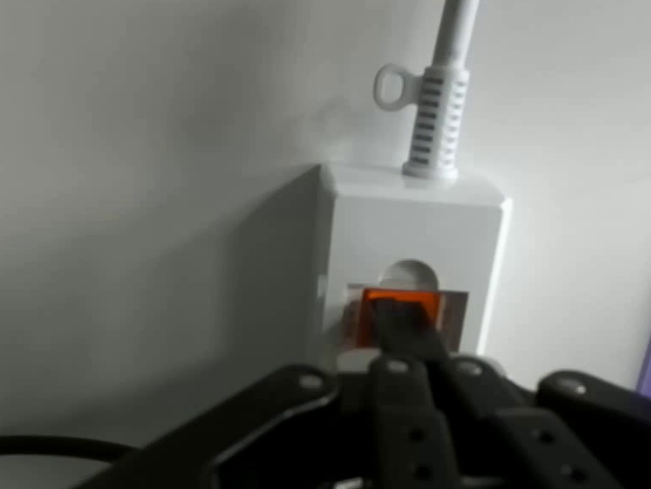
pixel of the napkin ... No napkin in this image
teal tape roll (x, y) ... Not in view
the point at (636,305) distance from viewpoint ... 22 cm
depth reading for the orange switch ... 17 cm
